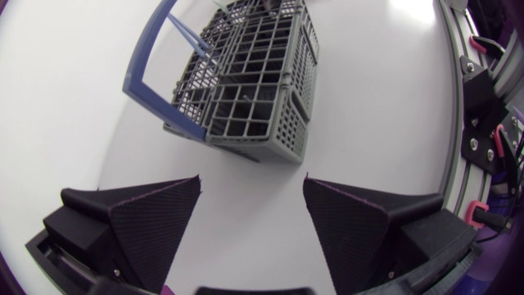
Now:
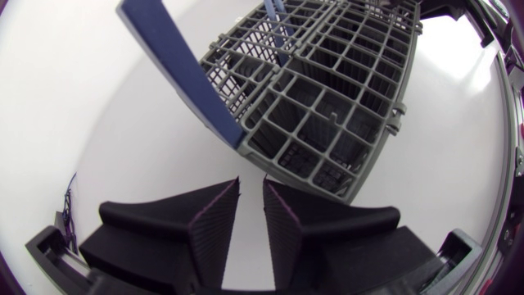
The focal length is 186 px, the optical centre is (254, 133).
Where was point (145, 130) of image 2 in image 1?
[148, 131]
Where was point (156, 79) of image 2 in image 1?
hidden
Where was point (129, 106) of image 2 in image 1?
[135, 118]
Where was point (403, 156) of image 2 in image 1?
[313, 95]
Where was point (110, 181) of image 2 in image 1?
[127, 176]
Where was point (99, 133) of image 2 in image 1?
[115, 146]
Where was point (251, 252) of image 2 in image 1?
[217, 186]
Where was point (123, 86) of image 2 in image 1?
[127, 106]
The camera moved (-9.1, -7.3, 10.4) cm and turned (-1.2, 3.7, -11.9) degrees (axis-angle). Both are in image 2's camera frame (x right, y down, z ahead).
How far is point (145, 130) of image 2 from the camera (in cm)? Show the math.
Same point in image 1: (148, 131)
Lens distortion: too large to triangulate
Depth ≈ 32.6 cm
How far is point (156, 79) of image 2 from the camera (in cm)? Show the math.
Same point in image 1: hidden, so can't triangulate
Depth ≈ 38.1 cm
